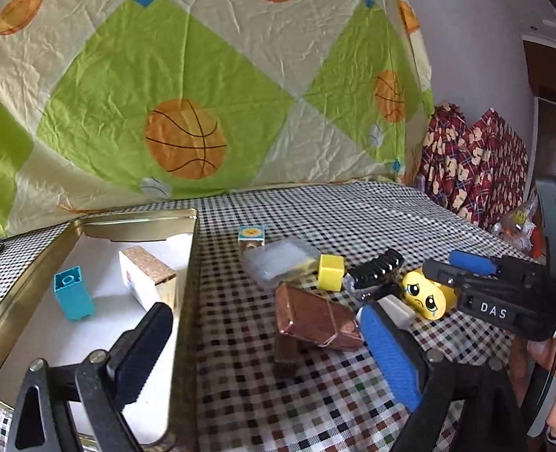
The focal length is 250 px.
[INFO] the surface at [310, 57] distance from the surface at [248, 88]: 6.6 inches.
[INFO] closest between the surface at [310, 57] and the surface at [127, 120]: The surface at [127, 120].
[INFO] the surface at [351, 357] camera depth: 6.8 inches.
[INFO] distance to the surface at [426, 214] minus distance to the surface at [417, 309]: 10.4 inches.
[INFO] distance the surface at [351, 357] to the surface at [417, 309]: 4.0 inches.
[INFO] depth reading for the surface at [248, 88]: 16.7 inches.
